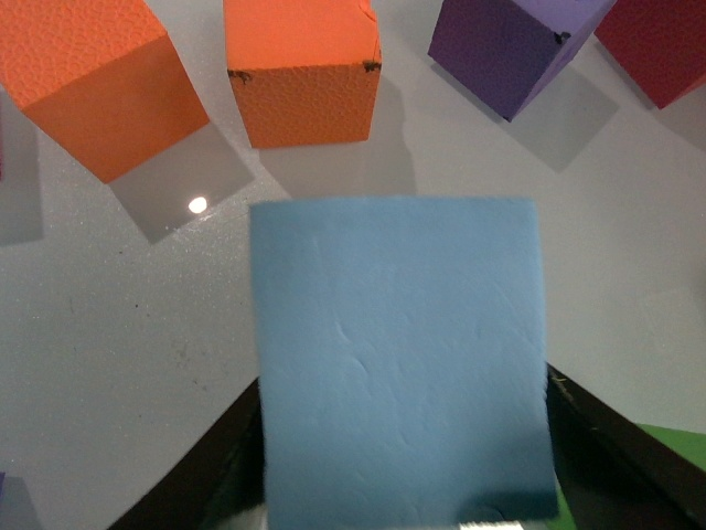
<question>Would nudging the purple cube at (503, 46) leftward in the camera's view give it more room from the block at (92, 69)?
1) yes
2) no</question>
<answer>2</answer>
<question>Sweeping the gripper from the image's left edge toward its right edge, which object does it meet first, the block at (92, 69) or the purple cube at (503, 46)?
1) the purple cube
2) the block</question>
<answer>2</answer>
